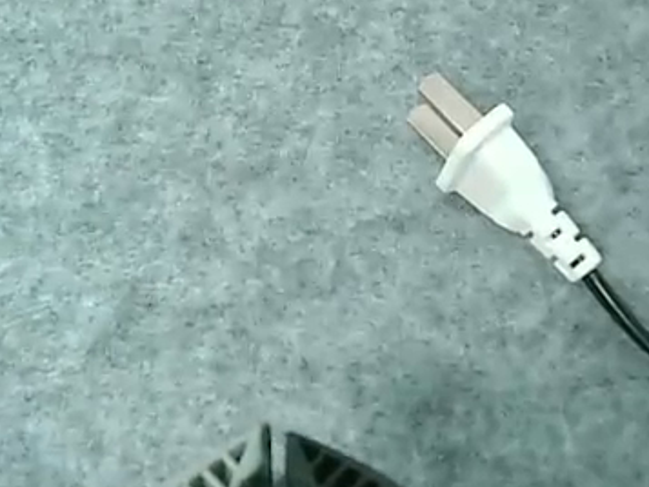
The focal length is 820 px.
**Question:** What is the true 3D distance from the point at x=471, y=148 to the point at x=280, y=200? [mm] Roughly is fine. Reply in plain English.
**Answer:** About 43mm.

**Question:** How far off is the point at x=335, y=391 from whoever took this picture? [mm] Roughly is fine. Reply in plain English.
**Answer:** Looks like 162mm.

**Question:** What's the range from the camera to the point at x=435, y=200? [mm] Roughly is fine. Reply in plain English.
**Answer:** Maybe 174mm.

**Question:** Give me the direct distance from the point at x=451, y=340 to the point at x=500, y=442. [mm] Roughly is fine. Reply in plain English.
**Answer:** Somewhere around 22mm.

**Question:** Let me know whether the point at x=500, y=442 is farther from the camera than 350mm.
**Answer:** No

**Question:** Tell me the distance from the camera to the point at x=471, y=148. [mm] Roughly is fine. Reply in plain English.
**Answer:** 156mm from the camera.

